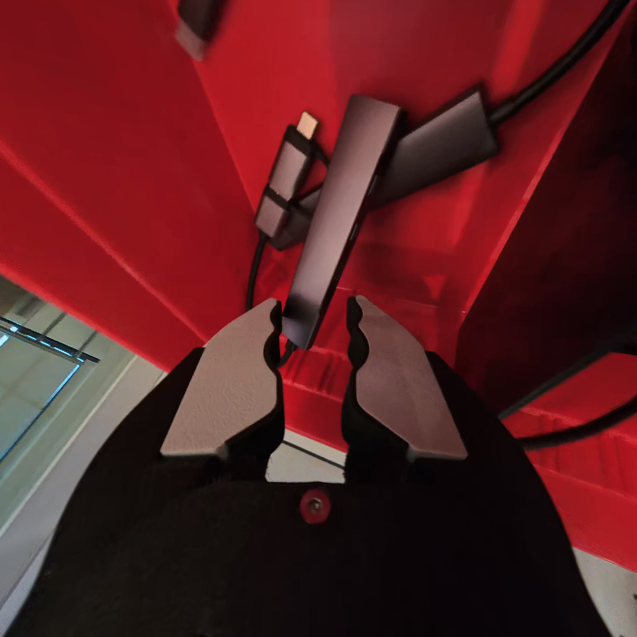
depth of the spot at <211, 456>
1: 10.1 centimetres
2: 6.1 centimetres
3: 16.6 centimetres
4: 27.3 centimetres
2
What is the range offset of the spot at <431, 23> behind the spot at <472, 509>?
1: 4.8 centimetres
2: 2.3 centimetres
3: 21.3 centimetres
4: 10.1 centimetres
2
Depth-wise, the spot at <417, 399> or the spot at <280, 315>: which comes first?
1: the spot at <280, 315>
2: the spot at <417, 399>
2
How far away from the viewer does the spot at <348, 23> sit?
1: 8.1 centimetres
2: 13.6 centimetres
1
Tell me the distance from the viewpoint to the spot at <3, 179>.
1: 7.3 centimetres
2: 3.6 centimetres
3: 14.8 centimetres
1
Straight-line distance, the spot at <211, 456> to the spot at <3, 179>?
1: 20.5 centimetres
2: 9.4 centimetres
2
